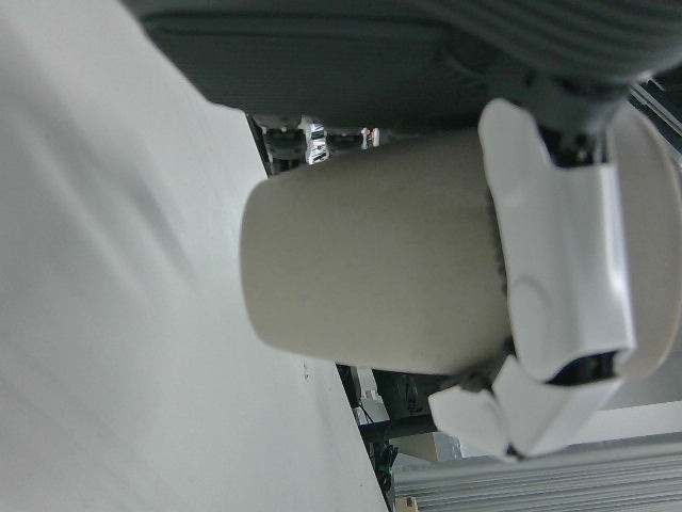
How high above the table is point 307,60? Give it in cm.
13.5
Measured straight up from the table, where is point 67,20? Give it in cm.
0.0
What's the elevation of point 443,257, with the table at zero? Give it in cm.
15.3
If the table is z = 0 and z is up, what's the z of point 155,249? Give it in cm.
0.0
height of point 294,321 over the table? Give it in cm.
11.5
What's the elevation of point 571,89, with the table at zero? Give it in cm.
17.2
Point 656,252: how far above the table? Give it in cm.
19.2
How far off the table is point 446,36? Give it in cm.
15.7
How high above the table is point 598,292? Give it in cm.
17.3
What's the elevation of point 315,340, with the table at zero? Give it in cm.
12.0
